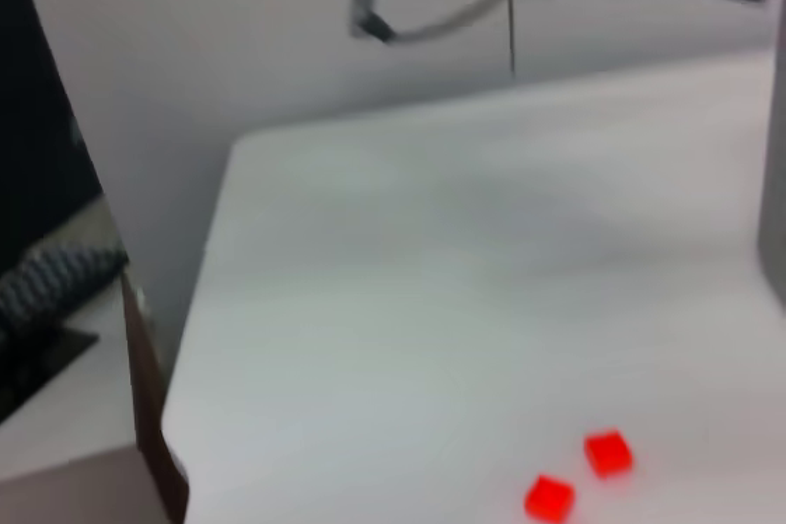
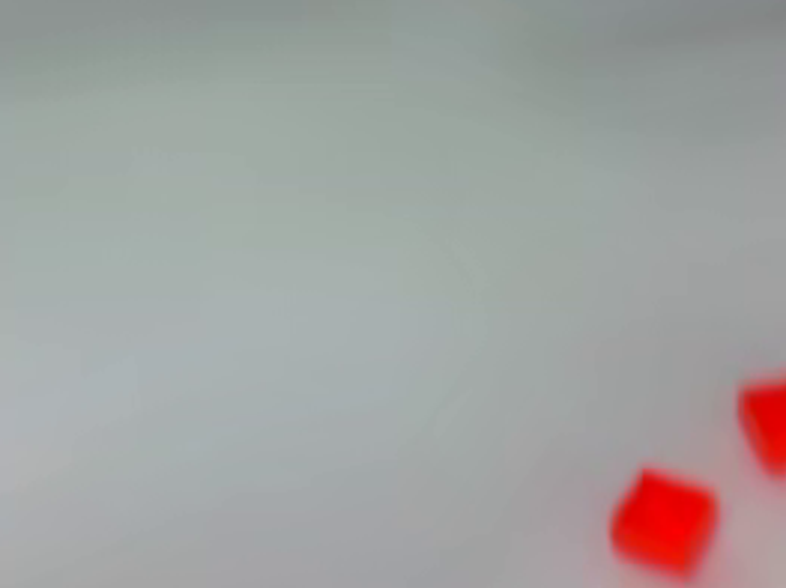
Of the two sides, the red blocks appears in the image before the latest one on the right.
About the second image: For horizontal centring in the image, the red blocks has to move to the left.
